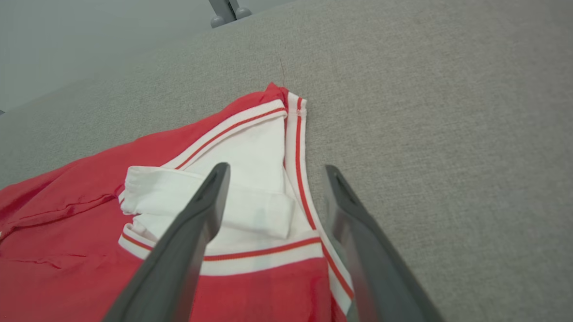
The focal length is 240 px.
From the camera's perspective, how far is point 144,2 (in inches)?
21.31

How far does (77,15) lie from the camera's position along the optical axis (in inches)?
21.66

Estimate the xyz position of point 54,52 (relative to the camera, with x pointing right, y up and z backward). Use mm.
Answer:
(-675, 317, -630)

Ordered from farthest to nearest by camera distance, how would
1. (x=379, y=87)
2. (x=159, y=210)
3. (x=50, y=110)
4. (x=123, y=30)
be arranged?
(x=123, y=30)
(x=50, y=110)
(x=379, y=87)
(x=159, y=210)

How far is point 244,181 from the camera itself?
0.591 feet

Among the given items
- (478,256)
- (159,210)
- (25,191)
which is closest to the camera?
(478,256)

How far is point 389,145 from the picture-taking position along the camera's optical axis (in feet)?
0.58

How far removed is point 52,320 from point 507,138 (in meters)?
0.38

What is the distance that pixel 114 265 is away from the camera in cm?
18.8

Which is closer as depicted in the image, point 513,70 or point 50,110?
point 513,70

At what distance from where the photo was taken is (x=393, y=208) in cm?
15.9

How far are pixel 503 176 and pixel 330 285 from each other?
0.13 m

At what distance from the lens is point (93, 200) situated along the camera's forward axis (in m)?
0.22

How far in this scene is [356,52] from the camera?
0.23 meters

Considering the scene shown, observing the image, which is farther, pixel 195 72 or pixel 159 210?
pixel 195 72

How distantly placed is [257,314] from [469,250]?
0.436ft

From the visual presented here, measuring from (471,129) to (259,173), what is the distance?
15.6 centimetres

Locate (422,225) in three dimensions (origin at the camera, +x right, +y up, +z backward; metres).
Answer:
(0.086, -0.040, -0.152)

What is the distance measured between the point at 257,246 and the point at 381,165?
10.4 cm

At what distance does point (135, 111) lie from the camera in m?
0.27

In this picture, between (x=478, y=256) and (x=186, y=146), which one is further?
(x=186, y=146)

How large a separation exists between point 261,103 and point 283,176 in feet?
0.23

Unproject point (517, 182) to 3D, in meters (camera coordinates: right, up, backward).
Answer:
(0.147, -0.014, -0.149)
